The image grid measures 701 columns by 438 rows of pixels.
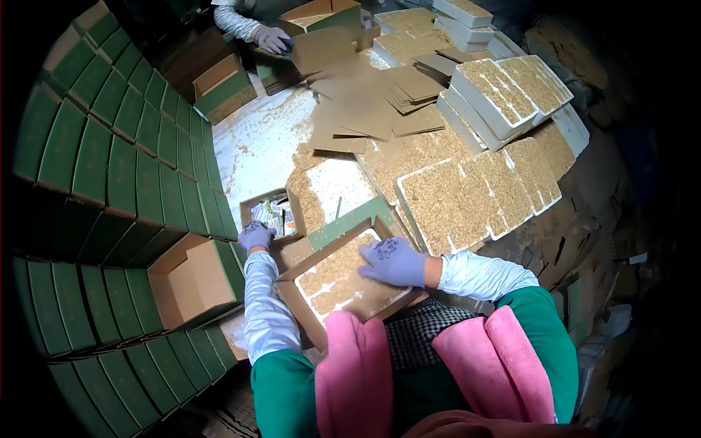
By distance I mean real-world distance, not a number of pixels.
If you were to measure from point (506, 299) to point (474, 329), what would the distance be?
86 mm

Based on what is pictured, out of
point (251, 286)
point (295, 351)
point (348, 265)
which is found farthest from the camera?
point (348, 265)

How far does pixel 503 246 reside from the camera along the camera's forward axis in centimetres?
142.2

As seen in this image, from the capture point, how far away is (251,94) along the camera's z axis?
33.08 inches

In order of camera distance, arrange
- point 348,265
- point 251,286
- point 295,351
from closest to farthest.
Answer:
1. point 295,351
2. point 251,286
3. point 348,265

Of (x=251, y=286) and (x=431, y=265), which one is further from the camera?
(x=251, y=286)

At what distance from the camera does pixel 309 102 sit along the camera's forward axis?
2.735ft

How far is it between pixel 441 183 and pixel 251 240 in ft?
1.68

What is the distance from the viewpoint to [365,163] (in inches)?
25.91

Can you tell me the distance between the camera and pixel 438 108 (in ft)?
2.25

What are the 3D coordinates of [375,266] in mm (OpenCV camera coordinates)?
(43, 98, 396)

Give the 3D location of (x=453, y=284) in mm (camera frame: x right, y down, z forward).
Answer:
(167, 118, 328)

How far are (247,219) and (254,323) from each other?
37.6 centimetres

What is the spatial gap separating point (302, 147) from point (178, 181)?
0.45 metres

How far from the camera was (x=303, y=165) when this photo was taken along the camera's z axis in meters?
0.76

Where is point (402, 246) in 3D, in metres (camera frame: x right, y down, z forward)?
(0.089, 0.060, 0.388)

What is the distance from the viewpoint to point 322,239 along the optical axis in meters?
0.64

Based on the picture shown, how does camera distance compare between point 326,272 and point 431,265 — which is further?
point 326,272

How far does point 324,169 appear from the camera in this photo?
2.475 feet

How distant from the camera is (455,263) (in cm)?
33.7

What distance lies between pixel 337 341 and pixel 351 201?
1.623 ft

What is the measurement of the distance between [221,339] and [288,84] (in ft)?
3.54
